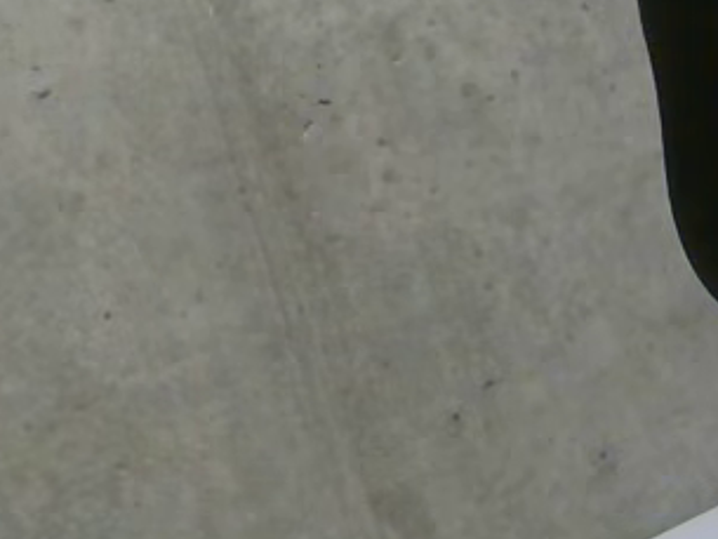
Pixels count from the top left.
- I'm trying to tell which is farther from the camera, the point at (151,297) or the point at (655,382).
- The point at (655,382)
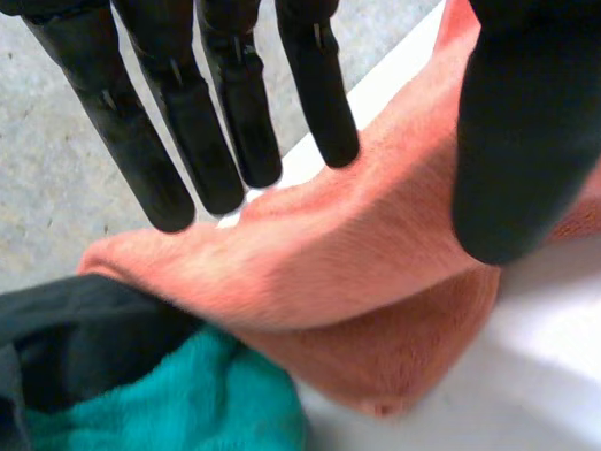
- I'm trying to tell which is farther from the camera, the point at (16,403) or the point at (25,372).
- The point at (25,372)
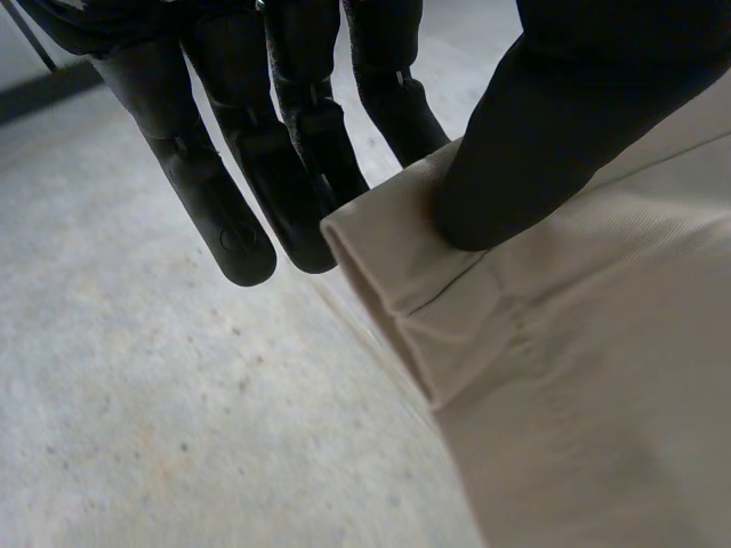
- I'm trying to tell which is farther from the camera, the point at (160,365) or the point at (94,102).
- The point at (94,102)
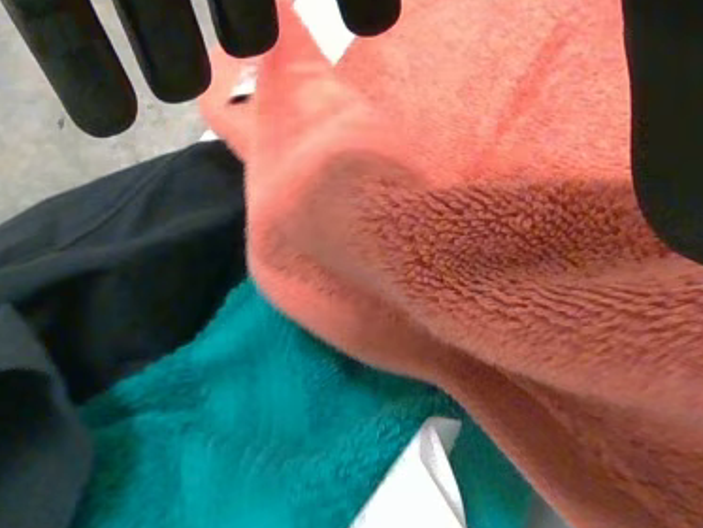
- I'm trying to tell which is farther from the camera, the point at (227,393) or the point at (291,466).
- The point at (227,393)
